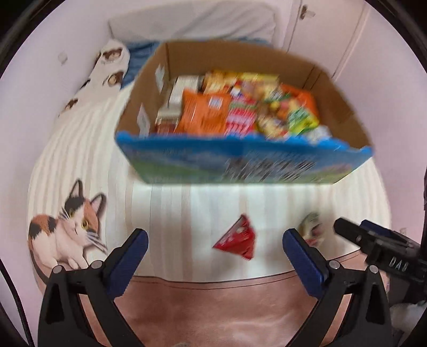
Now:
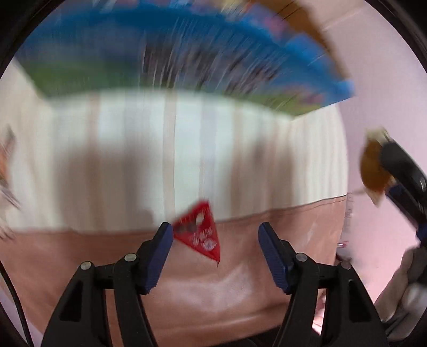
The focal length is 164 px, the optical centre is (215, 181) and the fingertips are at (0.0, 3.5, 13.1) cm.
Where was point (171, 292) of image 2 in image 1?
[233, 330]
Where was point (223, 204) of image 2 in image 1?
[282, 261]
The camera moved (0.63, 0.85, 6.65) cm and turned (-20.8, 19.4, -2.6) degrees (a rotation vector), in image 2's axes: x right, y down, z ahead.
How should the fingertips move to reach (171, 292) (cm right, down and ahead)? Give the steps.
In image 1: (233, 330)
Lens distortion: too large to triangulate
Depth by eye ≈ 16.9 cm
Right of the camera ≈ -5.7 cm
Down from the camera ≈ 14.3 cm
Offset = (right, down, depth) − fingertips = (-5.7, 14.3, 16.9) − (0.0, 3.5, 13.1) = (-5.7, 10.8, 3.8) cm
Between the fingers? no
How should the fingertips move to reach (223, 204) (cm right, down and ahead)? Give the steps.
In image 1: (282, 261)
Lens distortion: too large to triangulate
Depth by eye ≈ 17.5 cm
Right of the camera = (x − centre x) × depth ÷ focal length = (223 − 215) × 17.5 ÷ 164 = 0.9 cm
Down from the camera = (y − centre y) × depth ÷ focal length = (204 − 181) × 17.5 ÷ 164 = 2.5 cm
Offset = (right, down, depth) − fingertips = (0.9, 2.5, 17.5) − (0.0, 3.5, 13.1) = (0.9, -1.0, 4.4) cm
Between the fingers? no
